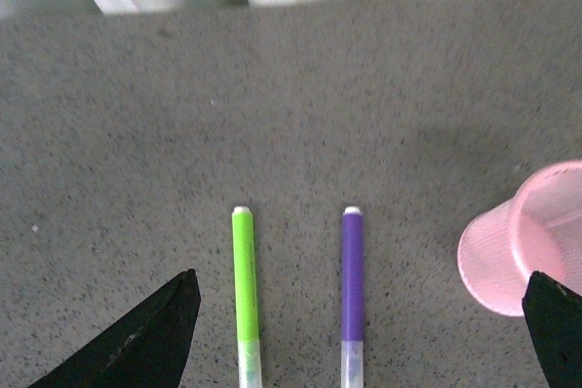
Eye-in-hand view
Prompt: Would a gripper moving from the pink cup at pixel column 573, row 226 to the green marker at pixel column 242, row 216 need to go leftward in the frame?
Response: yes

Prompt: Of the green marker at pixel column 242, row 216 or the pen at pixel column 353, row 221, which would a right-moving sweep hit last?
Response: the pen

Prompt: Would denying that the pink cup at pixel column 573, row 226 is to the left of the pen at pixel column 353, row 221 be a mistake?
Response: no

